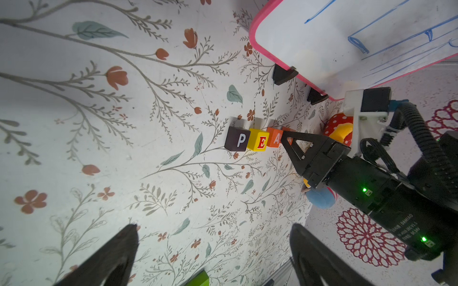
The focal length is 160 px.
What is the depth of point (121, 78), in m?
0.128
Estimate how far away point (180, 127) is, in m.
0.171
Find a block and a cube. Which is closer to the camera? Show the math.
Block: at (237, 137), depth ≈ 20.9 cm
Cube: at (275, 133), depth ≈ 25.9 cm
Comparison: 20.9 < 25.9
Closer to the camera: block
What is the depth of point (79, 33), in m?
0.107
